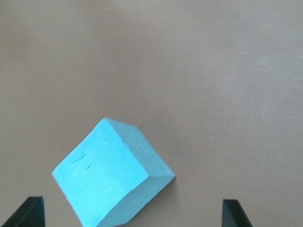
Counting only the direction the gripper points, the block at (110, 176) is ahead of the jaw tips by two inches.
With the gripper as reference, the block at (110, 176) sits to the left.
